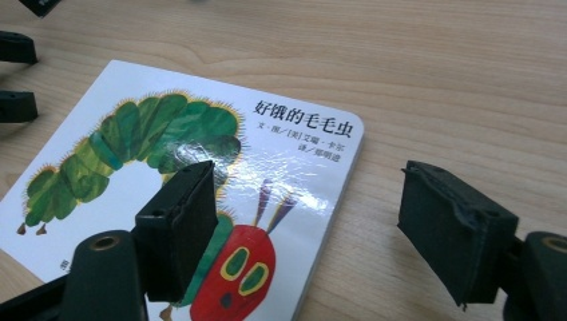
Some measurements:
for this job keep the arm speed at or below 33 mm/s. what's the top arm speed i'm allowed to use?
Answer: 33 mm/s
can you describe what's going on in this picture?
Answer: a white children's book with a green and red caterpillar on the front and chinese writing lies on a light wood-grain surface. black gripper fingers reach in from the bottom of the view, and a few other dark parts show at the upper left.
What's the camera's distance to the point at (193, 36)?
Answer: about 21.2 cm
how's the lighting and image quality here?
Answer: well lit, a bit soft, some glare
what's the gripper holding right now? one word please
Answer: nothing
